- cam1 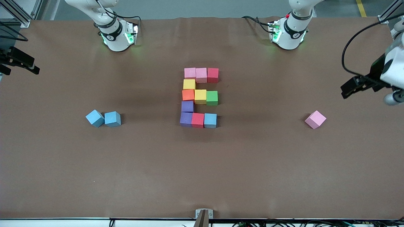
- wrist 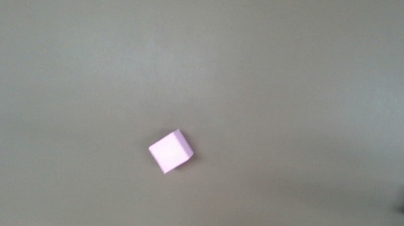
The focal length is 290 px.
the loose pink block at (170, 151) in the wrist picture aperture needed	78 mm
